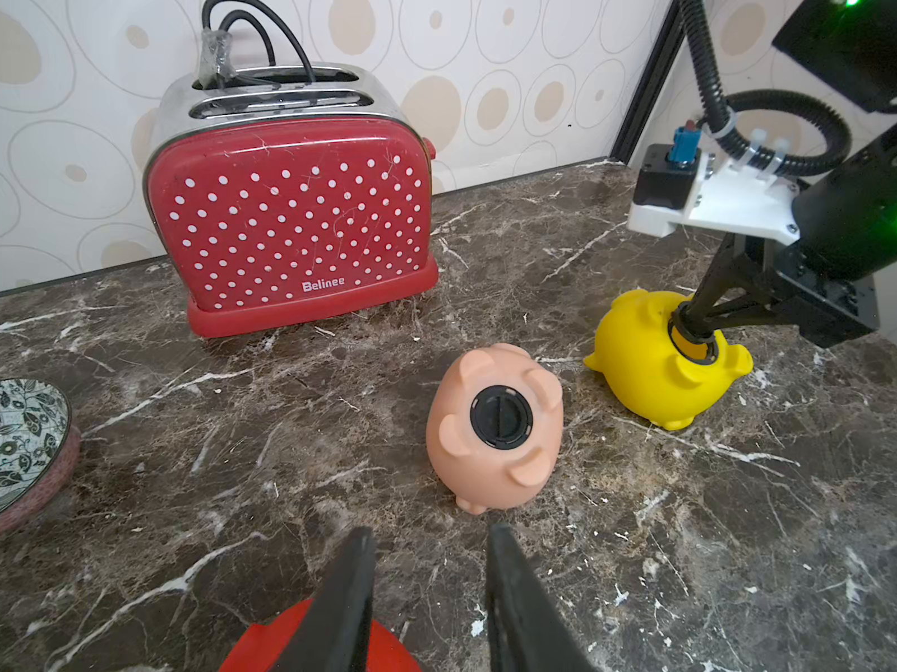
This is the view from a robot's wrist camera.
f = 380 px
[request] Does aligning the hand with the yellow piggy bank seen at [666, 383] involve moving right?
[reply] Yes.
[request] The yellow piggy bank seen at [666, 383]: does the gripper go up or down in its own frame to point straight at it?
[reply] Down.
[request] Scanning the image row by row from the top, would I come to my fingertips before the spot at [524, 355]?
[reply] No.
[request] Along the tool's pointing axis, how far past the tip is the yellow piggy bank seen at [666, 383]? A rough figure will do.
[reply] 20cm.
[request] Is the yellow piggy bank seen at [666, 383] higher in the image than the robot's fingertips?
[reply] Yes.
